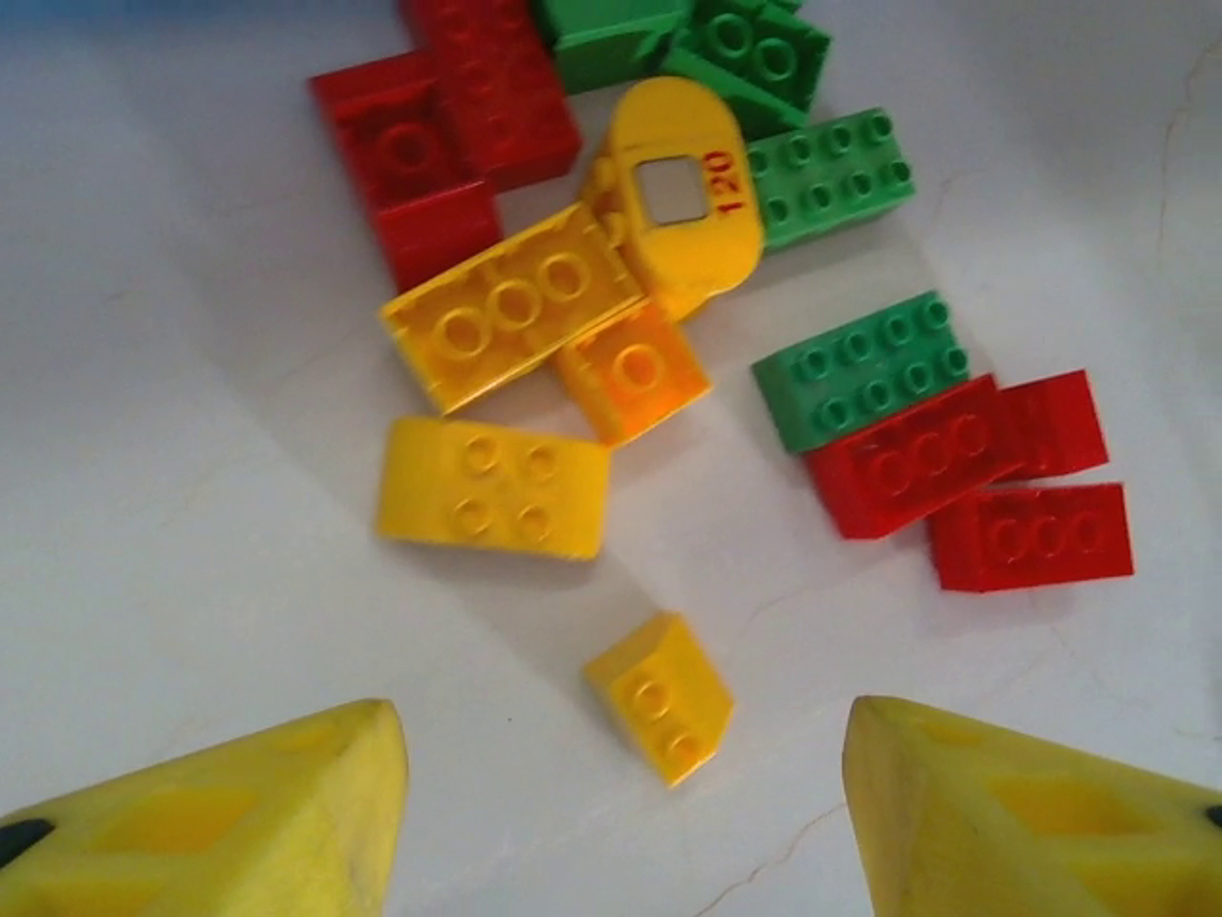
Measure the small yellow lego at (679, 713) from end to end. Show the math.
True span ≈ 3.8 cm
Edge pixels: (625, 638), (711, 758)
Span in the image = sqrt((711 - 625)^2 + (758 - 638)^2) = 148 px
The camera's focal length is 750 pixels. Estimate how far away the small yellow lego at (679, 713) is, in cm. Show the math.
Distance = focal length * true span / span in the image = 750 * 3.8 / 148 = 19.3 cm
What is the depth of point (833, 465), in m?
0.228
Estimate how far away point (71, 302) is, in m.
0.190
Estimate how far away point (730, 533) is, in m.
0.233
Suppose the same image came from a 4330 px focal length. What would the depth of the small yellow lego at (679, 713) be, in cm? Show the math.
Distance = focal length * true span / span in the image = 4330 * 3.8 / 148 = 111.2 cm
